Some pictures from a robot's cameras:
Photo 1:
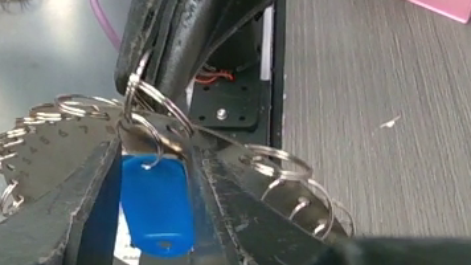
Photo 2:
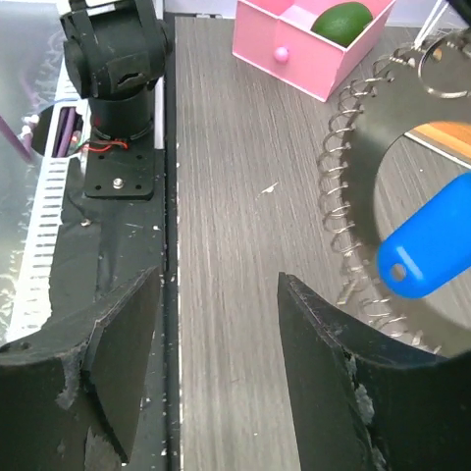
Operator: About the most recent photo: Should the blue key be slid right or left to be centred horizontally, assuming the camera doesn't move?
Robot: left
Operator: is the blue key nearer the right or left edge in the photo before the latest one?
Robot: left
